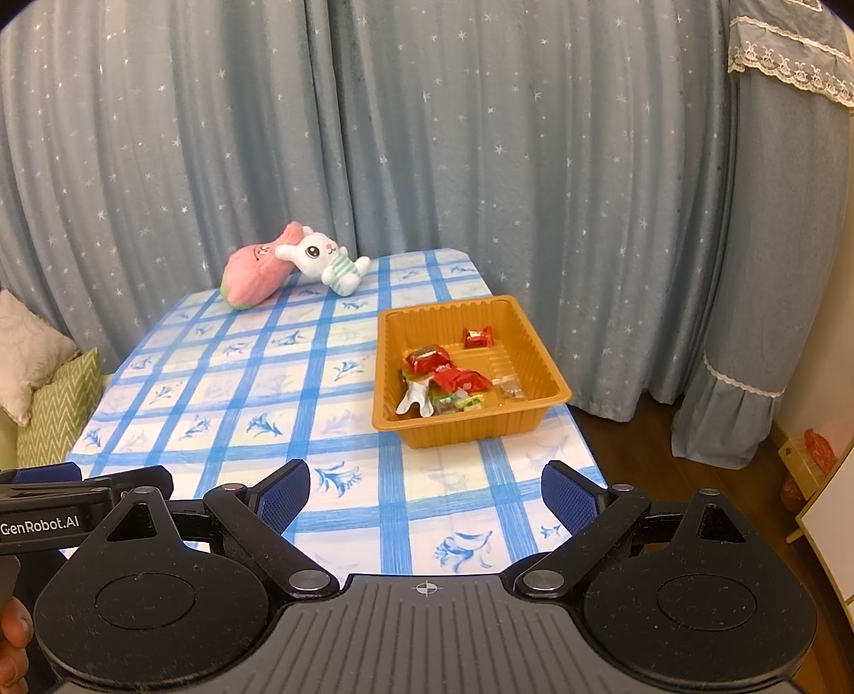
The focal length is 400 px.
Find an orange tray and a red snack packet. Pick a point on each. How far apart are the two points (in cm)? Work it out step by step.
Orange tray: pixel (517, 353), depth ≈ 56.4 cm
Red snack packet: pixel (425, 360), depth ≈ 56.6 cm
Offset in the image plane ≈ 13.1 cm
Depth offset = 56.6 − 56.4 = 0.2 cm
Total distance = √(offset in the image plane² + depth offset²) = √(13.1² + 0.2²) = 13.1 cm
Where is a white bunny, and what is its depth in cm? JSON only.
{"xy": [318, 256], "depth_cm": 77.3}
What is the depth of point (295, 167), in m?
0.848
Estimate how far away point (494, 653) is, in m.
0.042
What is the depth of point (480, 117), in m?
0.879
